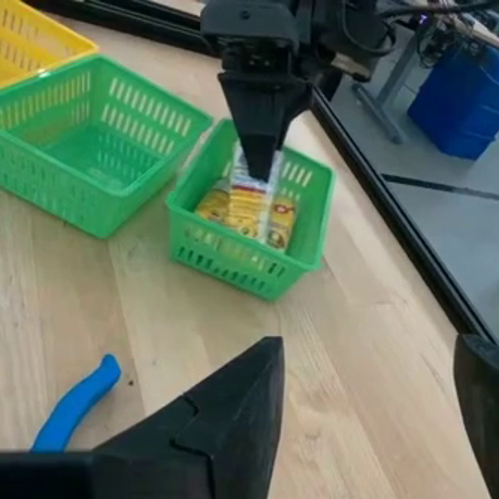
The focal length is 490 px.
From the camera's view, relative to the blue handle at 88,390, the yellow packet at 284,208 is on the right.
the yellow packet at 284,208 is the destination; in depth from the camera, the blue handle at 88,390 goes farther
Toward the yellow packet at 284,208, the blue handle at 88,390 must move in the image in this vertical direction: up.
